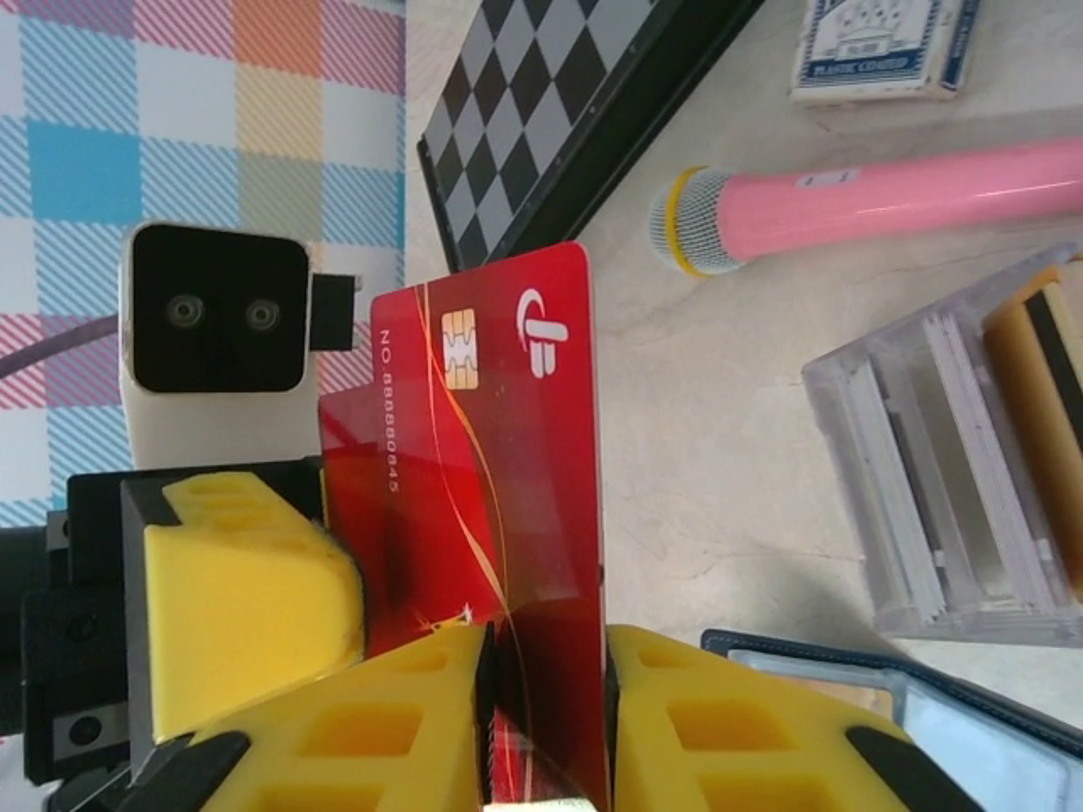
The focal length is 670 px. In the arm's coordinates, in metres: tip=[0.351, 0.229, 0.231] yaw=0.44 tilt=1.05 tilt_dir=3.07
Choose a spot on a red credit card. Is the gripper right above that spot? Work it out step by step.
Red credit card: at (491, 474)
Where the gripper would land: (544, 659)
Gap right in the picture ≈ -0.004 m
Gap up in the picture ≈ 0.026 m
Picture right, in the arm's axes = (cos(yaw), sin(yaw)) = (cos(0.44), sin(0.44)) = (0.905, 0.426)
Picture up, in the arm's axes = (-sin(yaw), cos(yaw)) = (-0.426, 0.905)
Move = gap right × picture right + gap up × picture up = -0.004 × (0.905, 0.426) + 0.026 × (-0.426, 0.905) = (-0.015, 0.022) m
New position = tip + move = (0.351, 0.229) + (-0.015, 0.022) = (0.336, 0.251) m
Length of the move = √((-0.015)² + 0.022²) = 0.027 m
Lined up (within 0.02 m)? 0.027 ≥ 0.02, so no
